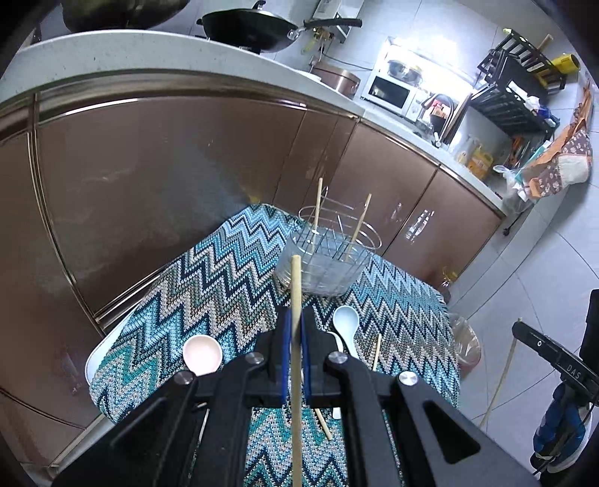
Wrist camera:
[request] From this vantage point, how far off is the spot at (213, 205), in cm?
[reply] 42.7cm
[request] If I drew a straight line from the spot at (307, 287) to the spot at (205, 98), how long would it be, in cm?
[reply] 34.3cm
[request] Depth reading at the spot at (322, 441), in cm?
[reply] 21.9cm
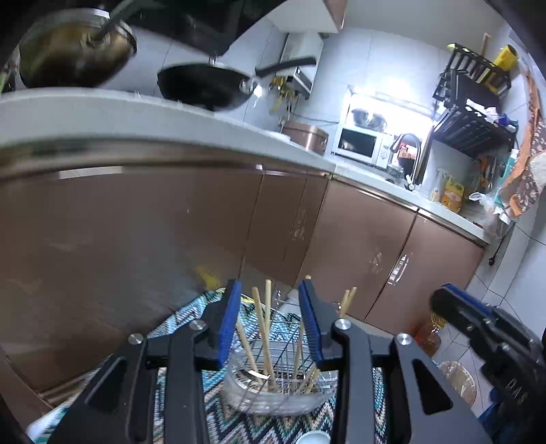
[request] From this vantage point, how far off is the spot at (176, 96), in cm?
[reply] 46.2cm
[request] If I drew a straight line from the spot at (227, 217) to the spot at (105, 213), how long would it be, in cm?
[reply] 23.9cm
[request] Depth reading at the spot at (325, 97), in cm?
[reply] 135.8cm
